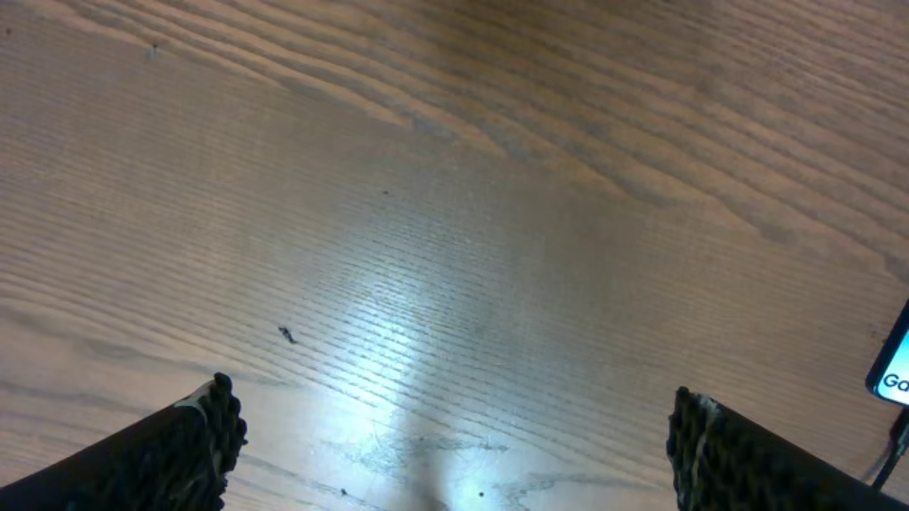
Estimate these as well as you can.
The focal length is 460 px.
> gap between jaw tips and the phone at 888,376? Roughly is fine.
Roughly 0.34m.
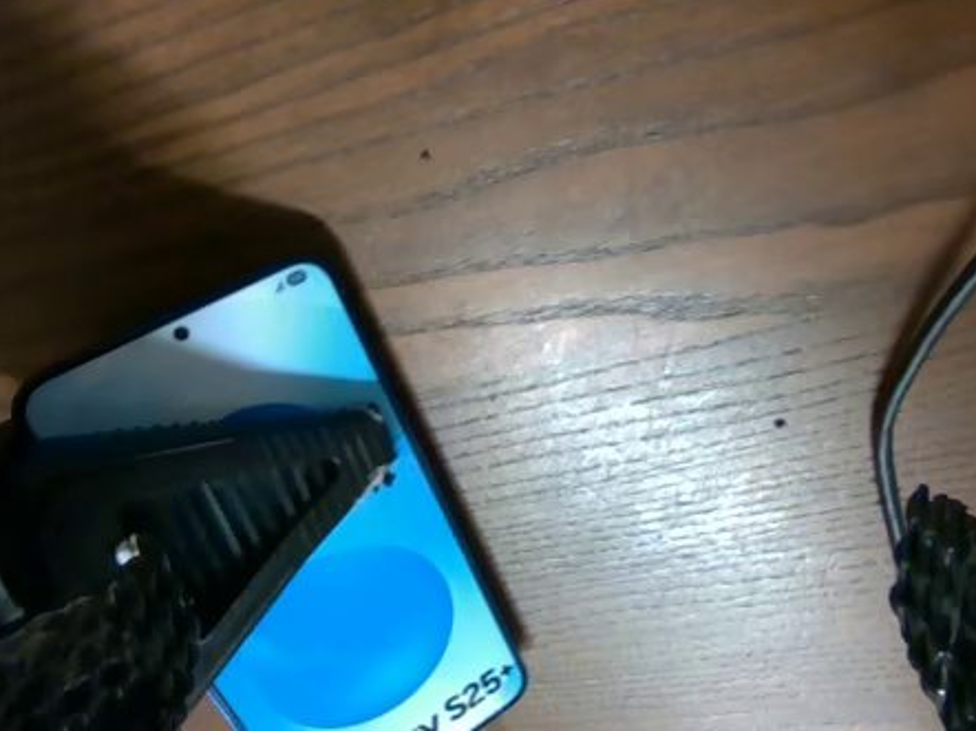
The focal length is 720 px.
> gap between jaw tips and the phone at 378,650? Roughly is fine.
Roughly 0.12m.
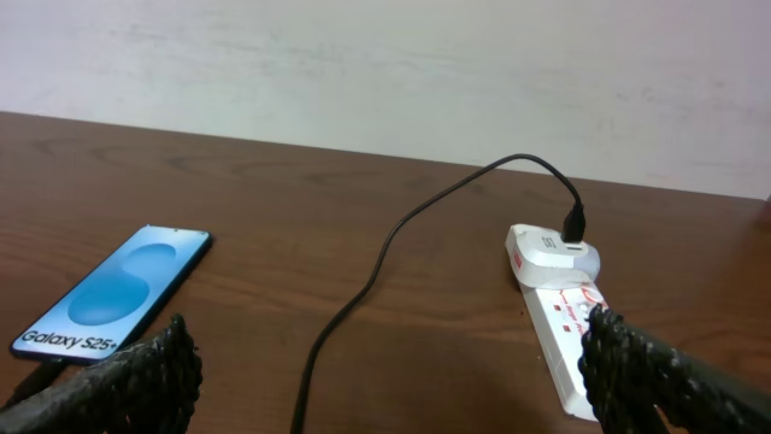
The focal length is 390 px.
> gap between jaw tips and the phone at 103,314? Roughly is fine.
Roughly 0.29m.
